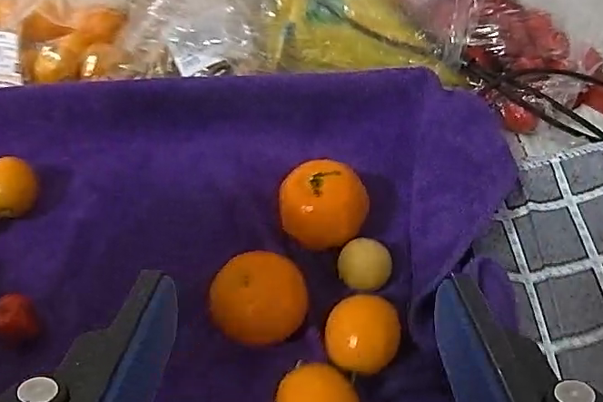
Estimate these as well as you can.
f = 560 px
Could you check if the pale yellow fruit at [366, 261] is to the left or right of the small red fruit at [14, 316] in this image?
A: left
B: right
B
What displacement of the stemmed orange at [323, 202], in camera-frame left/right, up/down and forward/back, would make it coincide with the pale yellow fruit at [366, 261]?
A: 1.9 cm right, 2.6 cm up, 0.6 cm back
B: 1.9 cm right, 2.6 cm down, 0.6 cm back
B
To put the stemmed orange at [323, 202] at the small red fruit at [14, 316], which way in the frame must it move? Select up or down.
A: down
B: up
A
